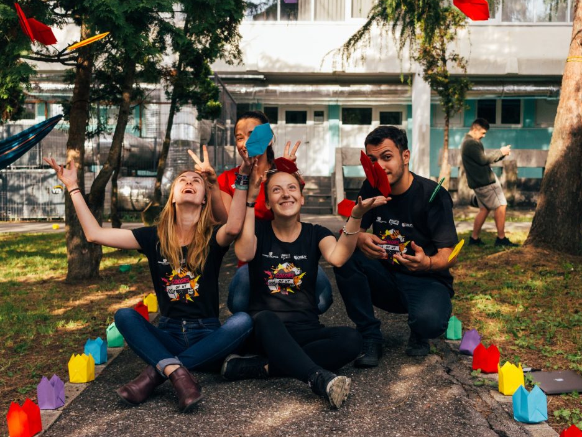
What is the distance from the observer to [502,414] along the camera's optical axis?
3274mm

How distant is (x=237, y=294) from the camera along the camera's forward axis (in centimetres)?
408

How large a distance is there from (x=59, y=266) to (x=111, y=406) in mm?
5175

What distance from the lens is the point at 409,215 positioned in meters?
4.23

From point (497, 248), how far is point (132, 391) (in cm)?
649

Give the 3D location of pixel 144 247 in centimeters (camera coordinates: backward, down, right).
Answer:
(-383, 17, -85)

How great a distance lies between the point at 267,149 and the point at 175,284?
3.77 feet

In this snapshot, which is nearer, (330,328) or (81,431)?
(81,431)

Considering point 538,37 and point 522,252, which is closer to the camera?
point 522,252

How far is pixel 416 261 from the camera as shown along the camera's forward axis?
407 cm

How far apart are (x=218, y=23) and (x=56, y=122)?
1.93 meters

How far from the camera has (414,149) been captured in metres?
18.3

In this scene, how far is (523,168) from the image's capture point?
19222mm

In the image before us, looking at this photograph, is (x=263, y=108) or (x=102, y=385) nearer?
(x=102, y=385)

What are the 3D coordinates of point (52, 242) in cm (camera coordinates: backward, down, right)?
(-1068, 39, -385)

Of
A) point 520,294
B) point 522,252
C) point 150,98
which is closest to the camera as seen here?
point 520,294

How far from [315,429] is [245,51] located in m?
16.0

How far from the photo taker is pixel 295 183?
393 cm

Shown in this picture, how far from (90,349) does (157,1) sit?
276 cm

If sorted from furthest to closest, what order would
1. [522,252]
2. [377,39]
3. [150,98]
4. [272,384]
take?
[377,39] > [150,98] > [522,252] > [272,384]

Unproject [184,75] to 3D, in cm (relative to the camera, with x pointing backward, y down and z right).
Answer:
(-961, -207, -154)

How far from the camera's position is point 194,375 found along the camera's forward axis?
3952 millimetres

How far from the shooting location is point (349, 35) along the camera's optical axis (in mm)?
17972
